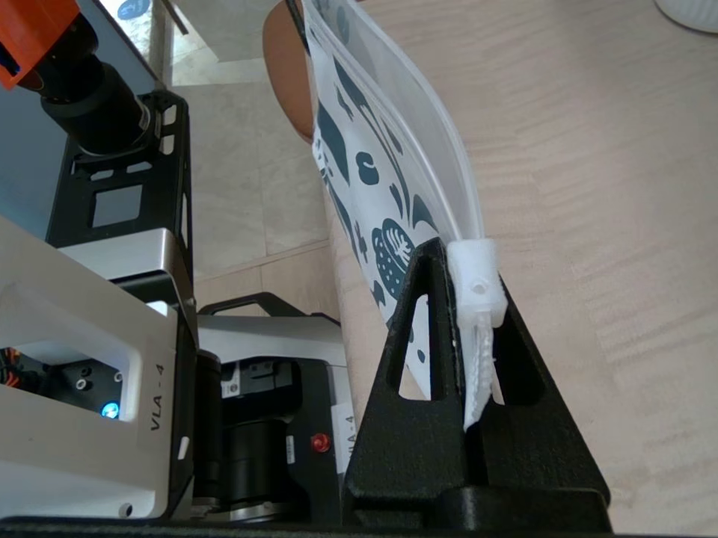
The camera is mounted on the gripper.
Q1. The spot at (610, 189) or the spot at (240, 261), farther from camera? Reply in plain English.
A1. Looks like the spot at (240, 261).

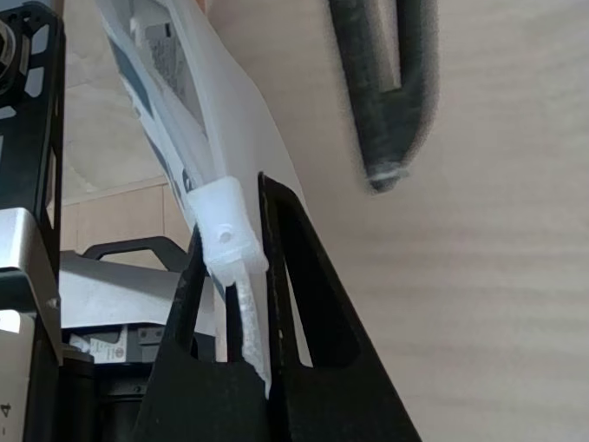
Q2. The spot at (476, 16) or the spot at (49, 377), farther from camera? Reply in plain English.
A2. Looks like the spot at (49, 377).

